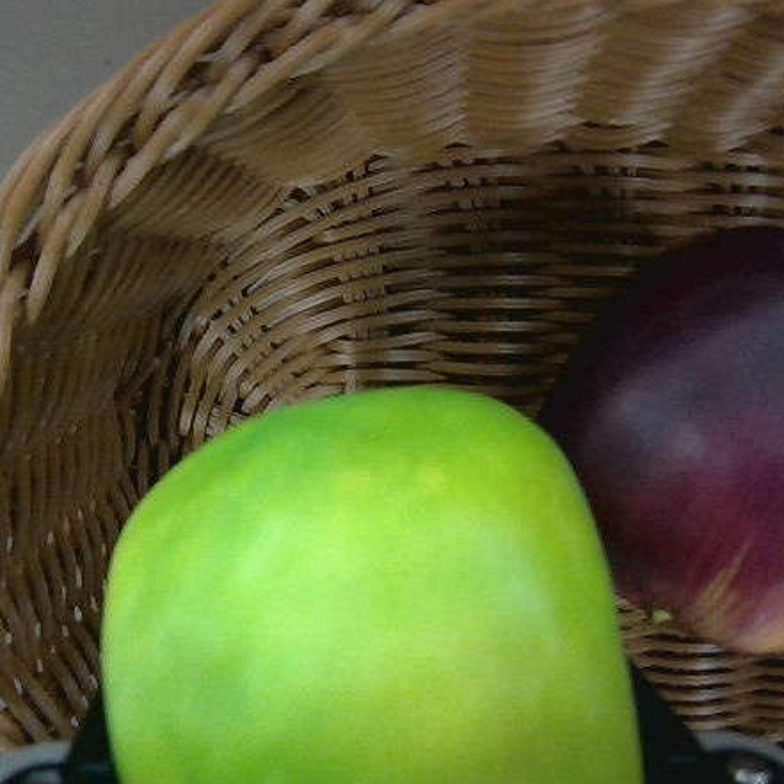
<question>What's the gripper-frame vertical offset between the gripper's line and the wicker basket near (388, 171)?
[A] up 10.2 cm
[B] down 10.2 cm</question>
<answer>[A] up 10.2 cm</answer>
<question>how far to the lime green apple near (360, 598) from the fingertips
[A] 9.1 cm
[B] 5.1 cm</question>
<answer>[B] 5.1 cm</answer>
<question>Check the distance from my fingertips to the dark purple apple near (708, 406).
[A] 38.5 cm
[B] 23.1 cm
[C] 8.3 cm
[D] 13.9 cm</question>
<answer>[C] 8.3 cm</answer>
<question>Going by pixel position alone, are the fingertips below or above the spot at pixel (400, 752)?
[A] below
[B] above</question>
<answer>[B] above</answer>
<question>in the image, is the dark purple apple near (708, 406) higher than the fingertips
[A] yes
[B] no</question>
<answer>[A] yes</answer>
